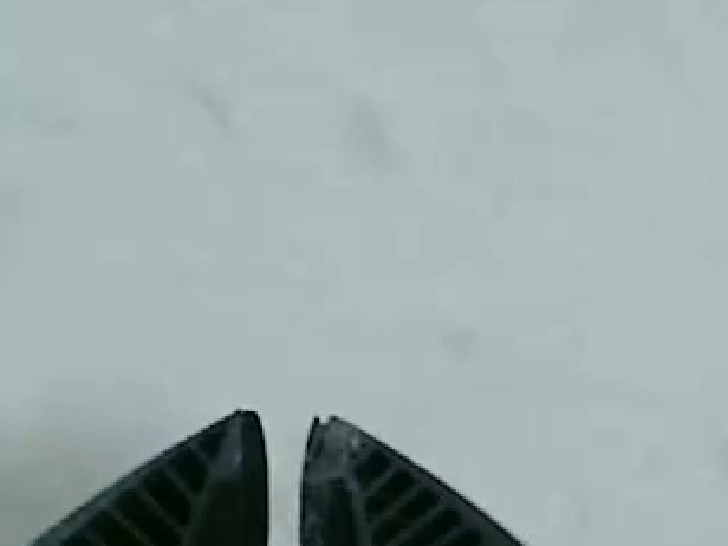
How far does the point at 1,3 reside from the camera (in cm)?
15.2

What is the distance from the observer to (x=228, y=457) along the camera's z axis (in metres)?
0.122

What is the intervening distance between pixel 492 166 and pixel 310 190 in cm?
2.9

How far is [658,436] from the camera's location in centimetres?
16.5

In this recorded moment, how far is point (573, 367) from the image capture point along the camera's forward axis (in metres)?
0.164

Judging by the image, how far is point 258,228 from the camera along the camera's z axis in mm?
155

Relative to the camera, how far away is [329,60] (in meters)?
0.164

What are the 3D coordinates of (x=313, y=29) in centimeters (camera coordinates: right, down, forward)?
(-0.8, -3.7, 16.4)

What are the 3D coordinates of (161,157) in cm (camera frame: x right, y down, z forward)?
(-2.9, -1.7, 15.4)

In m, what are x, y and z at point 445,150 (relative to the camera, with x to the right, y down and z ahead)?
(0.012, -0.019, 0.166)

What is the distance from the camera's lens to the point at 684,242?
0.173 meters

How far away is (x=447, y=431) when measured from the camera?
0.513ft

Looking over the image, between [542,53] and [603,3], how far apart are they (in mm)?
14

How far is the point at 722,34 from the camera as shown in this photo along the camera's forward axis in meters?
0.183

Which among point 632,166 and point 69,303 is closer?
point 69,303

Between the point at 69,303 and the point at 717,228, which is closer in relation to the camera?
the point at 69,303

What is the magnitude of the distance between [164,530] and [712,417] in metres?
0.094

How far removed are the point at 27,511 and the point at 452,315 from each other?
6.7 cm

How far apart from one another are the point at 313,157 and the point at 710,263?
0.216 feet

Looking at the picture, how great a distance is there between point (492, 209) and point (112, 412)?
0.065 metres
